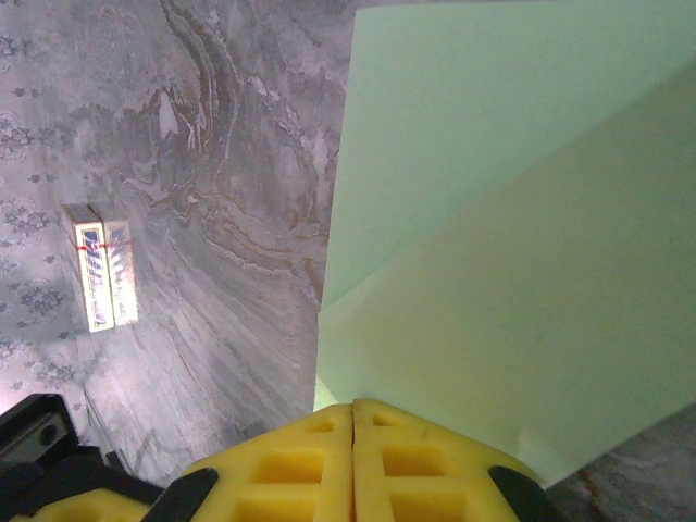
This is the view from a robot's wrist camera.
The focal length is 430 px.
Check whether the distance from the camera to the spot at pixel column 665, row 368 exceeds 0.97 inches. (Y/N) Y
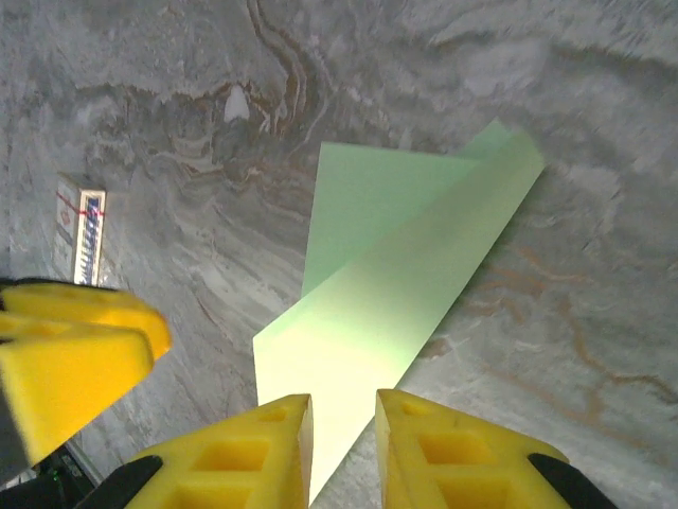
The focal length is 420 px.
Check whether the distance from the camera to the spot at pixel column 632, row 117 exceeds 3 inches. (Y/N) Y
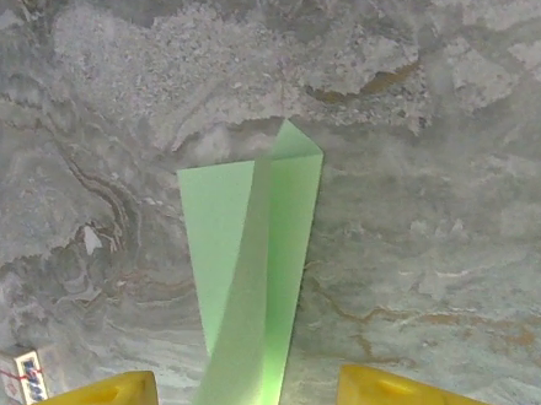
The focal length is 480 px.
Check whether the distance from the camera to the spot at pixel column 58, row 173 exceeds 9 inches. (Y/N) Y
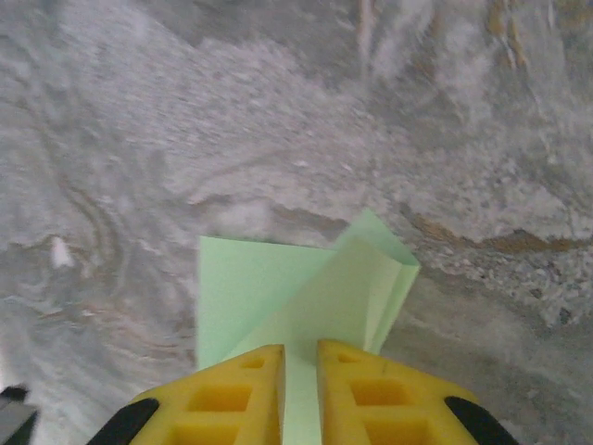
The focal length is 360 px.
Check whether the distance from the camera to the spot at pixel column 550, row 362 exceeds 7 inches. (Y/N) N
